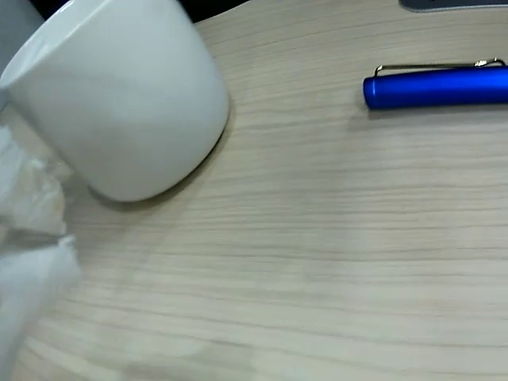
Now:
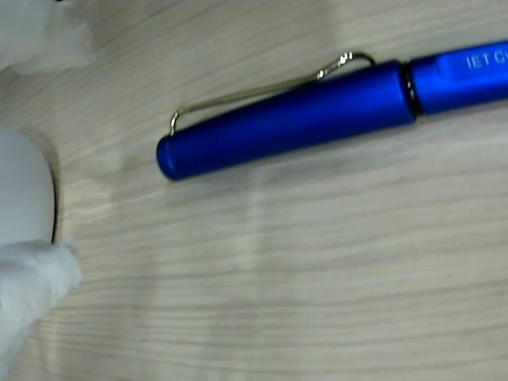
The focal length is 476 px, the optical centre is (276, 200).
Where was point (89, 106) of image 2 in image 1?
[271, 71]
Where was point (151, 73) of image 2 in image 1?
[338, 58]
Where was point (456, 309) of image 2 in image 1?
out of view
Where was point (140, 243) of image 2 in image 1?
[318, 151]
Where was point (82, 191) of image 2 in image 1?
[256, 121]
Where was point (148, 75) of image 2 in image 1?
[335, 59]
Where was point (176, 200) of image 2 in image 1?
[357, 127]
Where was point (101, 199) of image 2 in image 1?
[278, 125]
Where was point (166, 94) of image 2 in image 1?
[352, 70]
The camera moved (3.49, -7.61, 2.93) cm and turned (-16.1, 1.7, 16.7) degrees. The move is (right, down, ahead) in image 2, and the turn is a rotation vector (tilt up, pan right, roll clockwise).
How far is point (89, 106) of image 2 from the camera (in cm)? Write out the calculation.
In image 1: (271, 71)
Lens distortion: too large to triangulate
Depth by eye ≈ 15.6 cm
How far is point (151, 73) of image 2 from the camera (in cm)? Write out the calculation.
In image 1: (338, 58)
Lens distortion: too large to triangulate
Depth by eye ≈ 14.0 cm
